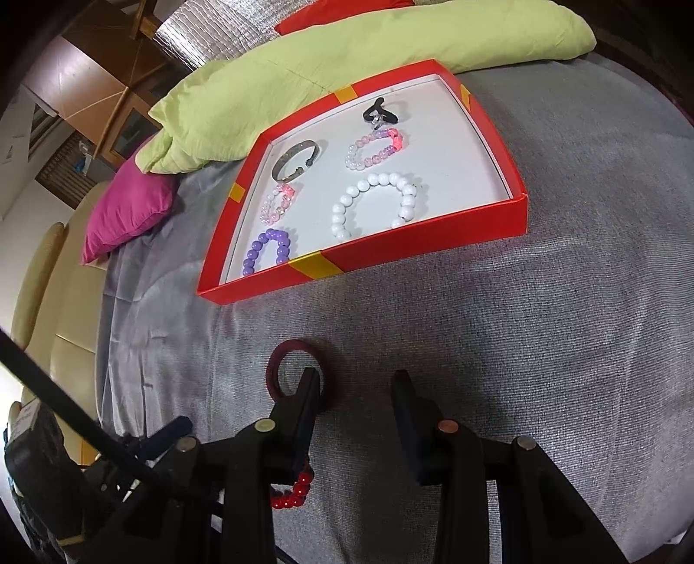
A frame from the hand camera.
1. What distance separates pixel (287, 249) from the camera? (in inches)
Approx. 8.1in.
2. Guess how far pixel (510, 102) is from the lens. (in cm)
Approx. 16.6cm.
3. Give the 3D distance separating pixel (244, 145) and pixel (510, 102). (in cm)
Approx. 39.8cm.
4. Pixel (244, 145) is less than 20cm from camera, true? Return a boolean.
False
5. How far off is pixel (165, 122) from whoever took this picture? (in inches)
Approx. 13.1in.
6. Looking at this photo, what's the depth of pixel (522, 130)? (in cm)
Approx. 15.0cm.
